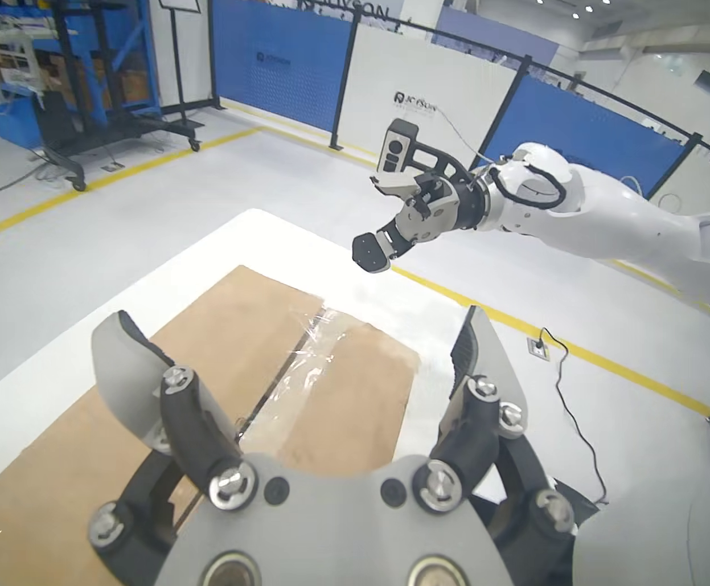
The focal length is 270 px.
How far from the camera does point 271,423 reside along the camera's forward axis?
213 mm

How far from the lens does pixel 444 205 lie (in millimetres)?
306

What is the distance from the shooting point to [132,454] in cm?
16.9

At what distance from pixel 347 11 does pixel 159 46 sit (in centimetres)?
165.7

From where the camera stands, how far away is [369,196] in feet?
7.462

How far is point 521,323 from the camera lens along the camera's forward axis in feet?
5.379

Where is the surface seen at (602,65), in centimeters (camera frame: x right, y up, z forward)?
(308.0, 282.8, 323.0)

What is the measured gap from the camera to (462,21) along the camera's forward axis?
126.42 inches

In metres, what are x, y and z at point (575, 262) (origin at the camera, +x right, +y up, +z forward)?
(1.893, 0.264, 2.376)

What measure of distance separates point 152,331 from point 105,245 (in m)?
1.273

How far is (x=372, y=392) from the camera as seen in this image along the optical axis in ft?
0.852

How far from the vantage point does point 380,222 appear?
6.608 feet

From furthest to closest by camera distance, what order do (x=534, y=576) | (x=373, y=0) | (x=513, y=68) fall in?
1. (x=373, y=0)
2. (x=513, y=68)
3. (x=534, y=576)

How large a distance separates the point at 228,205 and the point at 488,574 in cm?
196.9

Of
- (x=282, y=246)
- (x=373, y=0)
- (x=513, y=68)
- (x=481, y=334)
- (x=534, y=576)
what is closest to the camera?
(x=534, y=576)

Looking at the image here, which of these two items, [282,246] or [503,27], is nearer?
[282,246]

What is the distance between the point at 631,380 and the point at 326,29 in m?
3.427

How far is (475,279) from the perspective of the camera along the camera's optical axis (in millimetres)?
1858

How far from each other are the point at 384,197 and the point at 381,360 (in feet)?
7.284

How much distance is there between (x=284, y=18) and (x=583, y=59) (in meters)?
3.686

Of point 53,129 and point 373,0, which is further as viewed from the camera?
point 373,0

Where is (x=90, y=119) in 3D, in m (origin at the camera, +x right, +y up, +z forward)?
(-1.775, 1.178, 1.602)

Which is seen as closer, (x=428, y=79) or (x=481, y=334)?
(x=481, y=334)
